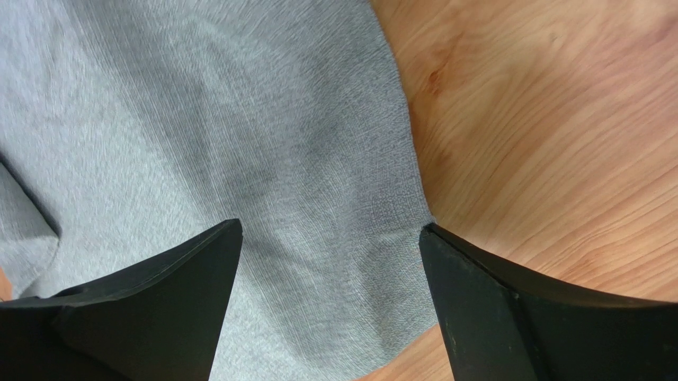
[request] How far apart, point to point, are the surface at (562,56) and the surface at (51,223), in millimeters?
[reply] Roughly 348 millimeters.
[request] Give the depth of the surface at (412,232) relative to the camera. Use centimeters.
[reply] The surface at (412,232) sits about 15.3 centimeters away.
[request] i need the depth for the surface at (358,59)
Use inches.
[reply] Roughly 5.1 inches.
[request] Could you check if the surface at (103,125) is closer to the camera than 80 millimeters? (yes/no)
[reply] No
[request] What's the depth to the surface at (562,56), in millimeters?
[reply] Roughly 106 millimeters from the viewpoint.
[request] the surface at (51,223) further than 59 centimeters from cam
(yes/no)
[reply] No
